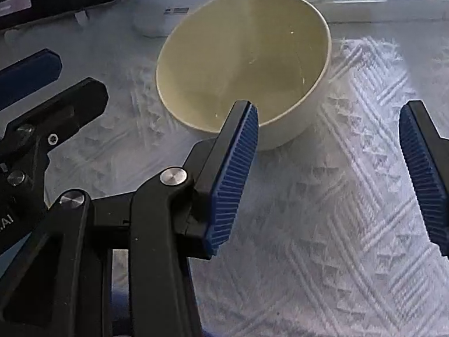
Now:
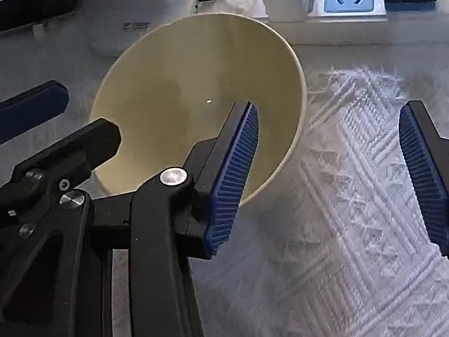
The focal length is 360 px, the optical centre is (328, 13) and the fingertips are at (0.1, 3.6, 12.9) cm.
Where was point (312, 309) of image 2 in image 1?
[333, 223]
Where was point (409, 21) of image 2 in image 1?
[404, 2]
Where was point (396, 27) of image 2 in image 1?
[394, 6]
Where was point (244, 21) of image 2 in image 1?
out of view
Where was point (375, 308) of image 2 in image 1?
[384, 219]
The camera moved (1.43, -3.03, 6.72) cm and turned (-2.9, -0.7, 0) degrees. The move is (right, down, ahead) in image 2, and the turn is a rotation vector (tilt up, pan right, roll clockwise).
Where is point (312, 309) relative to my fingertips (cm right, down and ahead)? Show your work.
Match in image 1: (333, 223)
Lens distortion: too large to triangulate
Depth ≈ 13.8 cm
Right of the camera ≈ -0.8 cm
Down from the camera ≈ 15.1 cm
From the fingertips = (right, down, depth) - fingertips = (-0.8, 15.1, 13.8) - (0.1, 3.6, 12.9) = (-0.9, 11.5, 0.9) cm
Between the fingers? no
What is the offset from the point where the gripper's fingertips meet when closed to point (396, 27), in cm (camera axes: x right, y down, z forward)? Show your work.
Match in image 1: (394, 6)
Lens distortion: small
Without the rotation = (394, 6) rotated by (2.9, 0.7, 0) degrees = (399, -12)
Shift in y = -12 - 27 = -39 px
Pixels from centre = -12 - 13 = -25 px
Depth = (focal length × move down - pixels from centre × move ahead) / shift = (360 × (-3.03) - (-25) × 6.72) / (-39) = (-1090.8 - (-168)) / (-39) = -922.8 / (-39) = 23.7 cm
Right of the camera = (x - centre x) × depth / focal length = (396 - 328) × 23.7 / 360 = 4.5 cm
Down from the camera = (y - centre y) × depth / focal length = (27 - 13) × 23.7 / 360 = 0.9 cm
From the fingertips = (right, down, depth) - fingertips = (4.5, 0.9, 23.7) - (0.1, 3.6, 12.9) = (4.4, -2.7, 10.8) cm
Between the fingers? no
